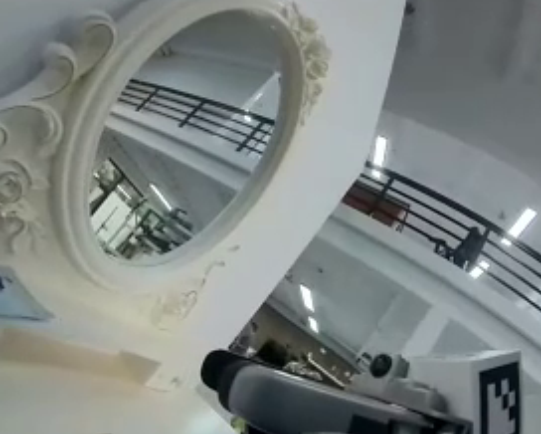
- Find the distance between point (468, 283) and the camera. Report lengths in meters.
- The camera is 2.737 meters from point (468, 283).
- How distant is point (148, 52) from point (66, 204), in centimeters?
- The distance is about 23.1 centimeters.
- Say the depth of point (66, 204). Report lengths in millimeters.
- Depth: 354 millimeters.
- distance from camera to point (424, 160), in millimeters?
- Point (424, 160) sits about 5051 millimeters away.
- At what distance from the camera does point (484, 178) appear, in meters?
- I'd estimate 4.545 meters.
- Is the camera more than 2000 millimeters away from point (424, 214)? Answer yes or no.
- yes
